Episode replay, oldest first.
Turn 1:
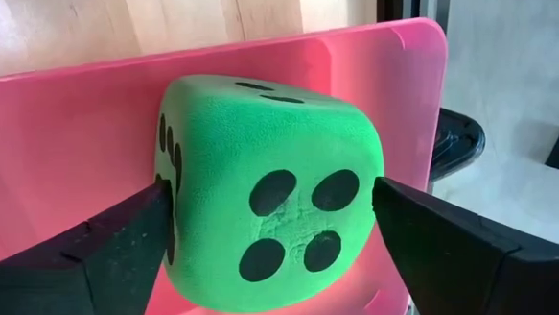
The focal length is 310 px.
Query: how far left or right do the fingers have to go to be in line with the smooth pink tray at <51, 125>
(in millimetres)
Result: left by 99
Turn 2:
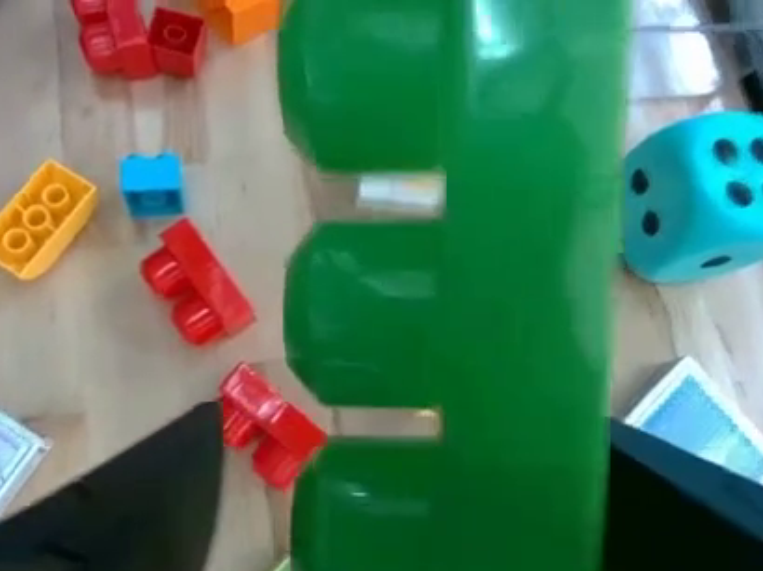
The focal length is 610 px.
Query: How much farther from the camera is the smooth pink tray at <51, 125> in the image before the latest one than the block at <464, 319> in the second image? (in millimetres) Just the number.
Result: 72
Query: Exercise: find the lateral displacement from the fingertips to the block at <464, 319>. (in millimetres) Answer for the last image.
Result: right by 3
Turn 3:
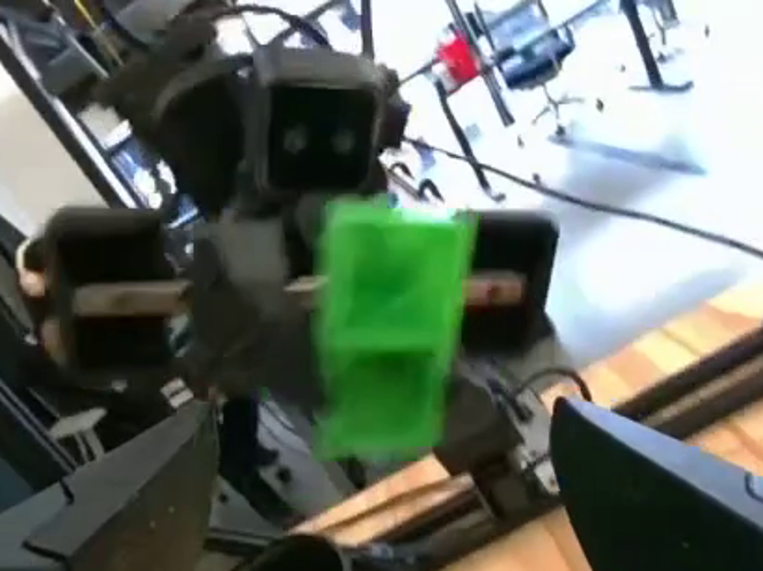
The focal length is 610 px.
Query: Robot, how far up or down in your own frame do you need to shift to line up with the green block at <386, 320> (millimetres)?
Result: up by 6
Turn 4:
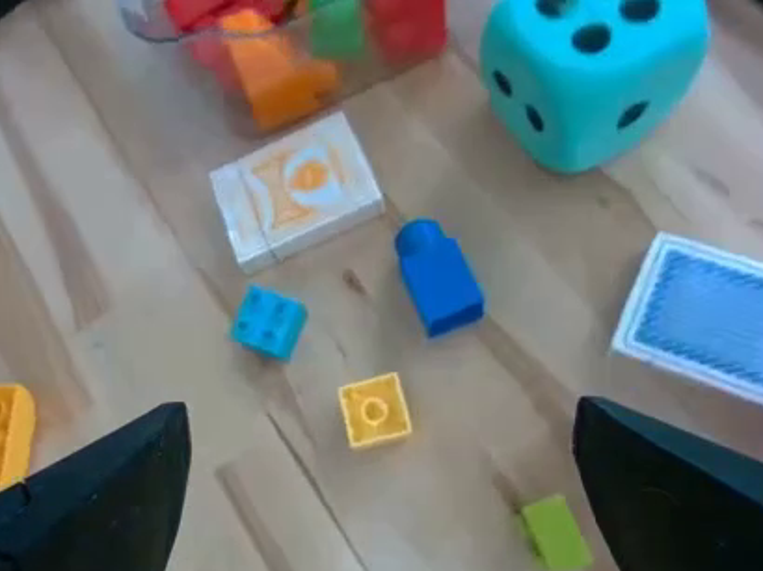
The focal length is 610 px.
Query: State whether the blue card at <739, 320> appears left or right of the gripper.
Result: right
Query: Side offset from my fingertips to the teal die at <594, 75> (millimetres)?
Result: right by 102
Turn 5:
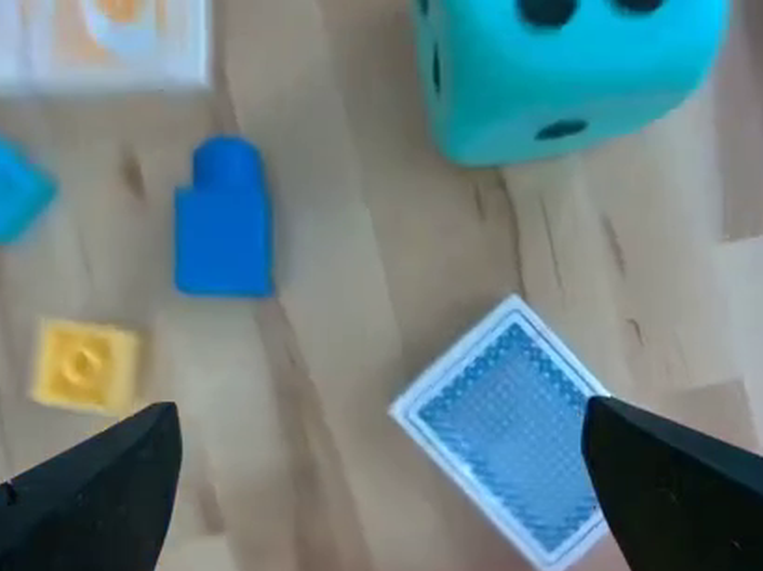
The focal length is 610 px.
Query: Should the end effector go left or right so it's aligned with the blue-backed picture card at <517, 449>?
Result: right
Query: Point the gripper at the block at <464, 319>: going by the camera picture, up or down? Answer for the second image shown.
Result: up
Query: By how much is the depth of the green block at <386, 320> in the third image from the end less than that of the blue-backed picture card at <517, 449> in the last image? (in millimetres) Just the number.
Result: 79
